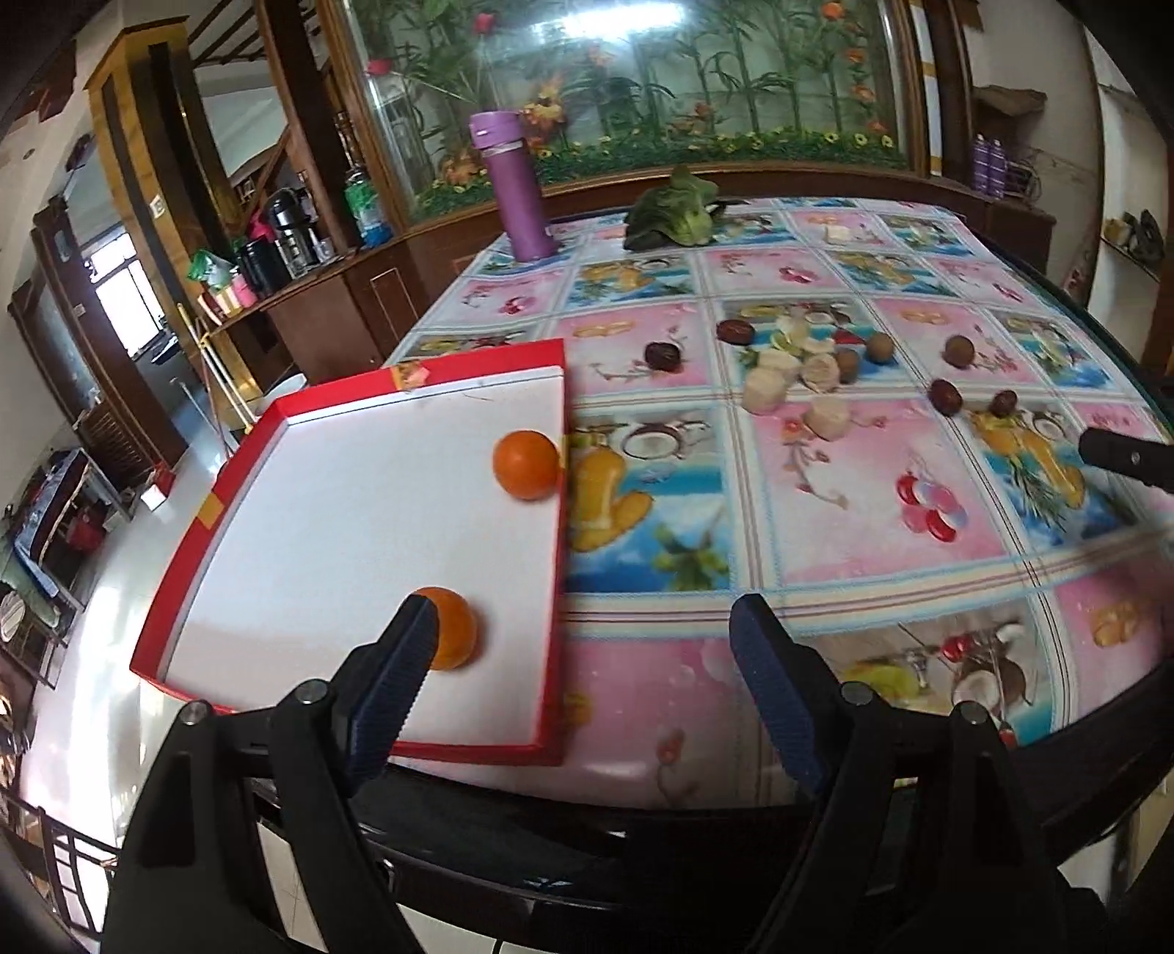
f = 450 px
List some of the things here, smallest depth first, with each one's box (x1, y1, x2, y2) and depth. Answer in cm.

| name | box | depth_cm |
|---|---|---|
| orange fruit | [415, 586, 478, 670] | 15.9 |
| orange fruit | [492, 431, 561, 501] | 21.0 |
| red and white tray | [131, 341, 566, 764] | 25.5 |
| purple bottle | [470, 111, 557, 262] | 43.2 |
| green leafy vegetable | [624, 164, 718, 251] | 44.4 |
| green plastic bottle | [336, 112, 393, 248] | 114.5 |
| silver black thermos | [267, 189, 320, 280] | 132.7 |

